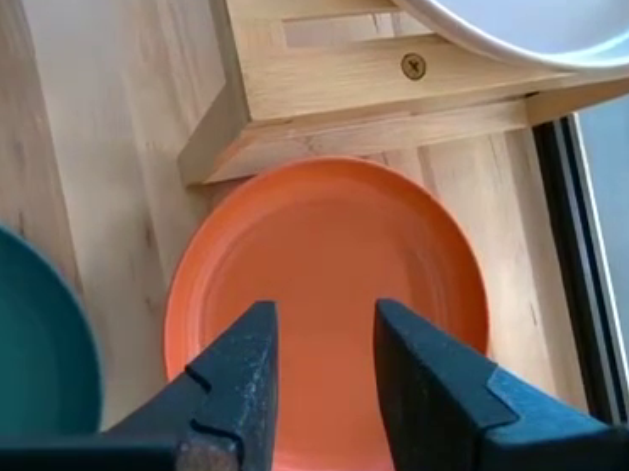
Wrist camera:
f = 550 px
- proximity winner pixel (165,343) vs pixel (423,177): Pixel (165,343)
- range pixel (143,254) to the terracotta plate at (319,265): 103 mm
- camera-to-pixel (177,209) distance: 314 mm
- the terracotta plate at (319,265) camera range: 332 mm
